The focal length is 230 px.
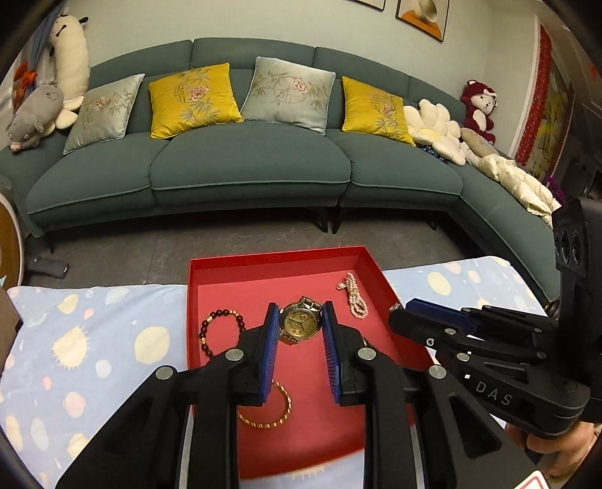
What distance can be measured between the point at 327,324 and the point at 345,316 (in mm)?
202

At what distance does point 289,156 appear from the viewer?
2.425 feet

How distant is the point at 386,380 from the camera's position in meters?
0.063

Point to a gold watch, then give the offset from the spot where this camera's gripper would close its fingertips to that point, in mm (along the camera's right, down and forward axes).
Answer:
(300, 325), offset (-1, 3, -12)

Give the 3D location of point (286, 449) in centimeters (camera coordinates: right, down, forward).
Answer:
(-1.5, 18.8, 16.4)

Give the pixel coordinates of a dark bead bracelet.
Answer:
(218, 330)

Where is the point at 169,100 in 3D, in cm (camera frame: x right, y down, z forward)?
(-59.0, -67.9, 74.6)

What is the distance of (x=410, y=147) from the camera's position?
1.025m

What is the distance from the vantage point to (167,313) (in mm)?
250

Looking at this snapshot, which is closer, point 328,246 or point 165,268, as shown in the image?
point 165,268

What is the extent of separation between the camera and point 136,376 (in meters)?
0.182

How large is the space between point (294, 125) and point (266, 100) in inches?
7.17

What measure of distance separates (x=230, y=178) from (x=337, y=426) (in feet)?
2.277

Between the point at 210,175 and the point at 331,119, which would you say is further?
the point at 331,119

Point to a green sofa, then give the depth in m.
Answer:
[248, 165], 0.693 m

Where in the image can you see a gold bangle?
[269, 413]

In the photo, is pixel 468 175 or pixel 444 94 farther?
pixel 444 94

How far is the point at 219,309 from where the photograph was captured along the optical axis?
0.859 feet

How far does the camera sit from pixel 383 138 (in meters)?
1.020

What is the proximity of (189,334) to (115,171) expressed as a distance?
0.735 meters

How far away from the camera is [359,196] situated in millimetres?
879

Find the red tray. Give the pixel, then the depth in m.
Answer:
(278, 263), 0.303 m
